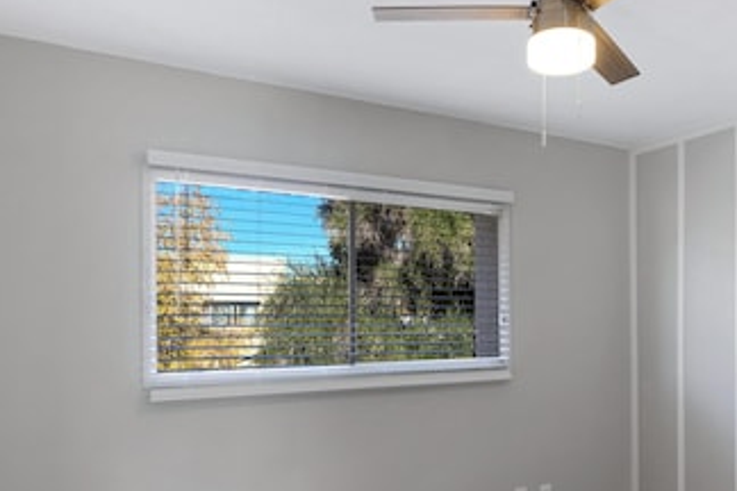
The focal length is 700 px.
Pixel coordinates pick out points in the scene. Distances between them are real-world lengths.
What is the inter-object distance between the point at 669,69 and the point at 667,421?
6.63 ft

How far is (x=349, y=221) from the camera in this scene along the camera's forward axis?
3529 millimetres

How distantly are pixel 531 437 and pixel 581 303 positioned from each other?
0.85m

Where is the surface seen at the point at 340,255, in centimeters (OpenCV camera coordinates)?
(-12, 6, 349)

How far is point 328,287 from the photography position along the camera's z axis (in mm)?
3459

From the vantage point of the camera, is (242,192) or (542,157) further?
(542,157)

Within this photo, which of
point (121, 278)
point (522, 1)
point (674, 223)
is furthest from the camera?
point (674, 223)

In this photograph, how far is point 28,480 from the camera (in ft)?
9.34

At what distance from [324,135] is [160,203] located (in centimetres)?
80

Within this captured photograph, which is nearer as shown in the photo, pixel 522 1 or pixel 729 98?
pixel 522 1

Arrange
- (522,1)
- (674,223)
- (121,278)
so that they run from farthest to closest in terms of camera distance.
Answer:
(674,223) → (121,278) → (522,1)

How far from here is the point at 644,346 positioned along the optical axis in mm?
3984

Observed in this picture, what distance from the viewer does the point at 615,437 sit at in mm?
3977

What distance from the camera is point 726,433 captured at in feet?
11.2

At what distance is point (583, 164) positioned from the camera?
4090 mm

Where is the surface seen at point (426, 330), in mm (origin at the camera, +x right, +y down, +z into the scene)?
(315, 453, 3656)

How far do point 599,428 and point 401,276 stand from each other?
5.11ft

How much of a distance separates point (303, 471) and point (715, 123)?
9.17ft

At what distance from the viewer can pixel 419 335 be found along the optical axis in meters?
3.64

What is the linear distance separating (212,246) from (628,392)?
2.55 m

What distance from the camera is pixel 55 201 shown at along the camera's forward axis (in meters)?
3.02

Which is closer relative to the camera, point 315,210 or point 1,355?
point 1,355

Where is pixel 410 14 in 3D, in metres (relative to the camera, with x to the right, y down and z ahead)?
(0.14, -0.65, 2.09)
